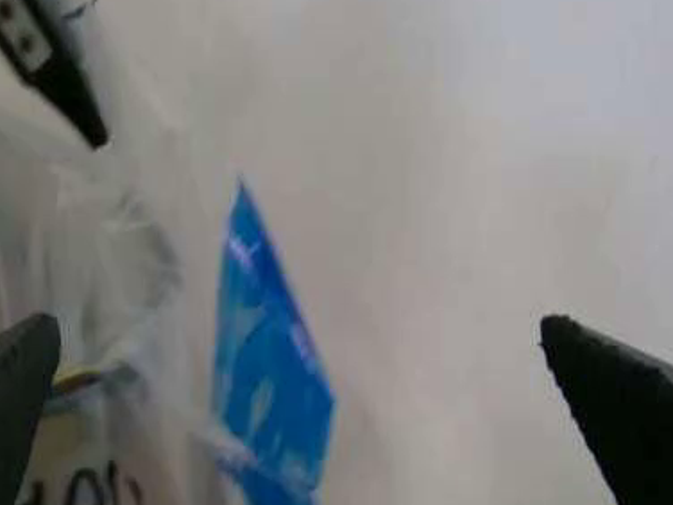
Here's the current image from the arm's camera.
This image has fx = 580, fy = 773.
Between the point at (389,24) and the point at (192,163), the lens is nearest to the point at (389,24).
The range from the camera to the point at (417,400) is 494 mm.
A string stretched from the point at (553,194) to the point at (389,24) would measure 155 mm.
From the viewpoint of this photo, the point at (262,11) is 522 mm away.
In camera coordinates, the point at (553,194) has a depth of 440 mm.
